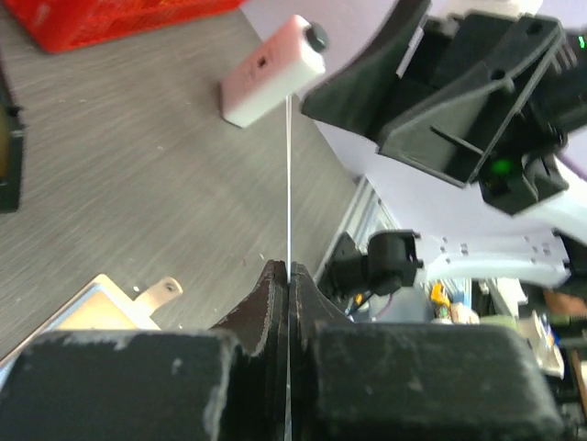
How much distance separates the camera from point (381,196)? Point (381,196) sits about 33.7 in away.
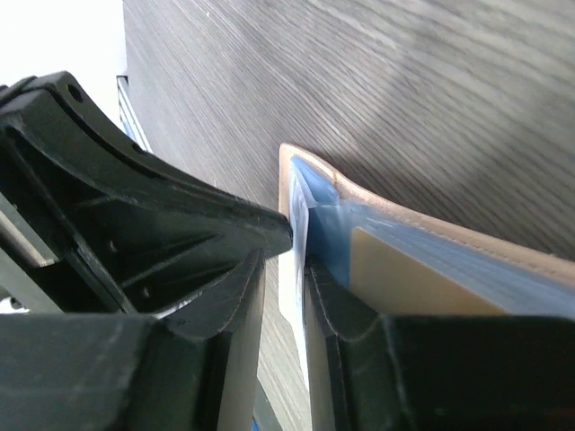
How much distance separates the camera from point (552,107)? Point (552,107) sits about 3.1 in away.
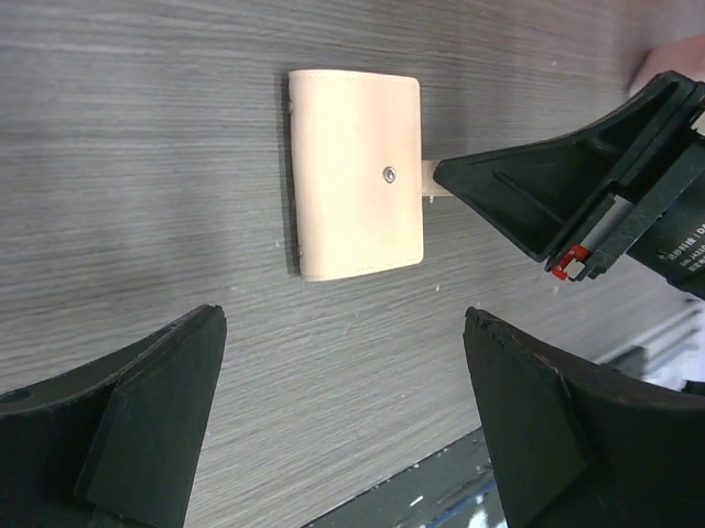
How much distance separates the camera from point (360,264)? Point (360,264) sits about 9.1 in away.
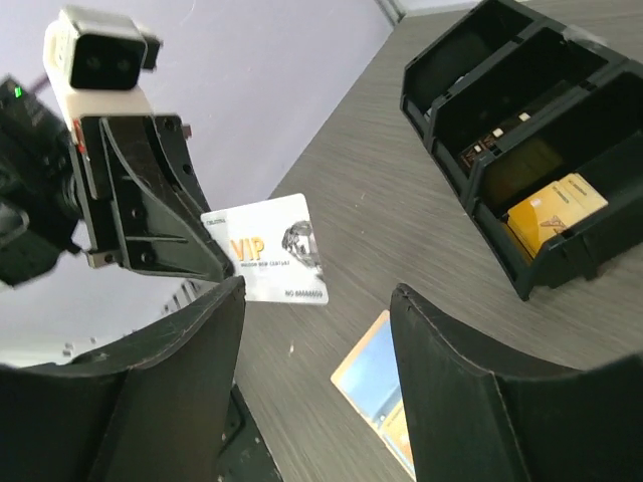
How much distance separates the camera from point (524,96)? Point (524,96) sits about 17.8 in away.
